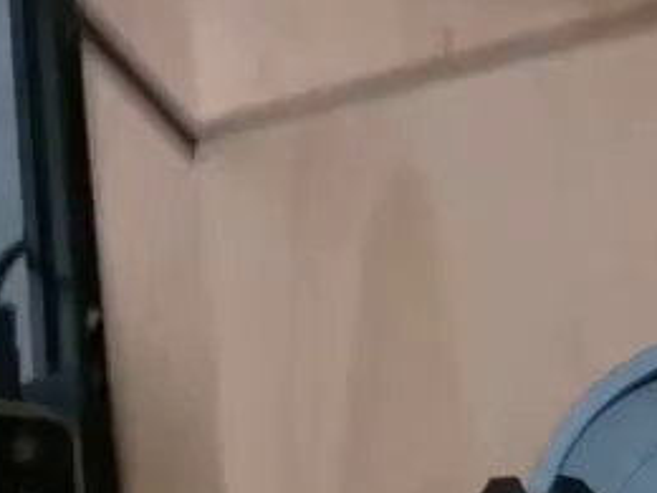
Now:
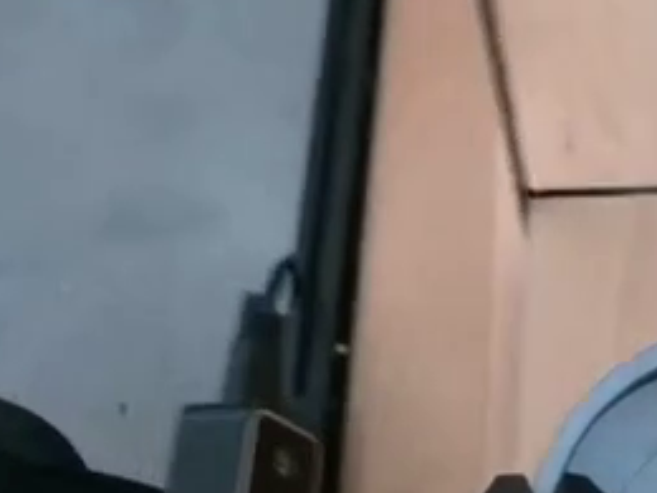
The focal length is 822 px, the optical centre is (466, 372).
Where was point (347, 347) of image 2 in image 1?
[100, 315]
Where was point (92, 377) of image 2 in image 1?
hidden
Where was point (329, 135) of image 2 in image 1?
[34, 105]
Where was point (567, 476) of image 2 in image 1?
on the gripper
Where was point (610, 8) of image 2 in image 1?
out of view
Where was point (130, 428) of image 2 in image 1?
hidden
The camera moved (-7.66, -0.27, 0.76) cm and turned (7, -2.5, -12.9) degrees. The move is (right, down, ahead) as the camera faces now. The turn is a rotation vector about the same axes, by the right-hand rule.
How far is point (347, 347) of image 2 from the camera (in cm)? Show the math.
Same point in image 1: (100, 315)
Lens distortion: small
Corrected for the turn = (100, 315) rotated by (-7, 2.5, 12.9) degrees = (154, 340)
Disparity in x = 154 − 347 = -193 px
Pixels from centre = 154 − 466 = -312 px
Depth = (focal length × move right − pixels from centre × move ahead) / disparity = (822 × (-7.66) − (-312) × 0.76) / (-193) = (-6296.52 − (-237.12)) / (-193) = -6059.4 / (-193) = 31.4 cm
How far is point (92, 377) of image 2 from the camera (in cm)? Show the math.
Same point in image 1: hidden, so can't triangulate
Depth by eye ≈ 133.1 cm
